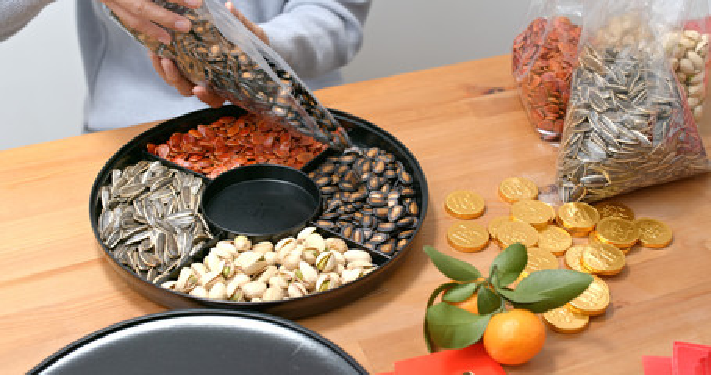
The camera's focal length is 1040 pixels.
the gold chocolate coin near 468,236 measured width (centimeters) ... 3.8
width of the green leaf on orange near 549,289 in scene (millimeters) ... 30
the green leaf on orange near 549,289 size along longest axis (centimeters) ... 6.8
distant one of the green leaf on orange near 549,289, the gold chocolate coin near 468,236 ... gold chocolate coin
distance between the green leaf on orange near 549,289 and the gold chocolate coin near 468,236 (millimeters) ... 167
